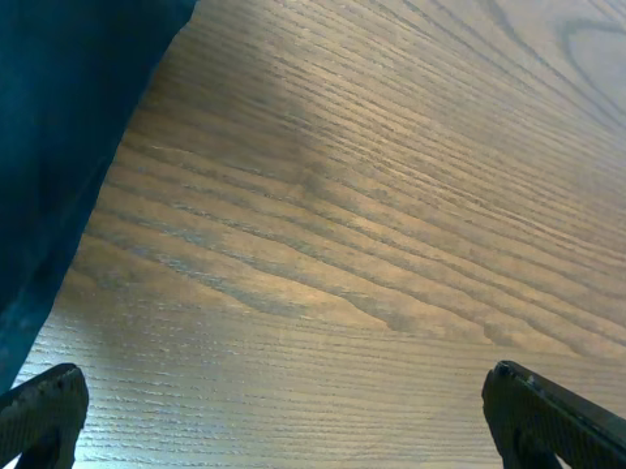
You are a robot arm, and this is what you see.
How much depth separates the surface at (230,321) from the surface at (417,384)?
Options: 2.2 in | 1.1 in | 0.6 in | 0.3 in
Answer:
2.2 in
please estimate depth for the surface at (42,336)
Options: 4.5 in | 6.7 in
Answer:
6.7 in
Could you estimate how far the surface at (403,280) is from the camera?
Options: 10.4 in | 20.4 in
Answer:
10.4 in
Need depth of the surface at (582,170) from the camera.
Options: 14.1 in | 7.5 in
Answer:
14.1 in
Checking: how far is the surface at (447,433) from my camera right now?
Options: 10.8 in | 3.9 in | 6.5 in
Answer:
10.8 in
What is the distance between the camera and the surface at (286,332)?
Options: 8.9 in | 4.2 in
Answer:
8.9 in
